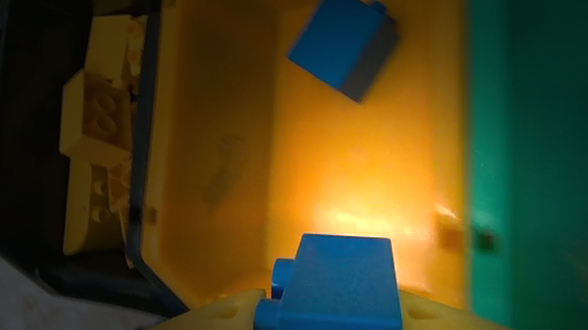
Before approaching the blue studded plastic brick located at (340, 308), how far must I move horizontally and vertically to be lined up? Right: 4 mm, up: 20 mm
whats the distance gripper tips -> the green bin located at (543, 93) ~150 mm
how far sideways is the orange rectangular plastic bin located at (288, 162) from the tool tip Left: 12 mm
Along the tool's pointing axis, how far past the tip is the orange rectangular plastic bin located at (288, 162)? ~144 mm
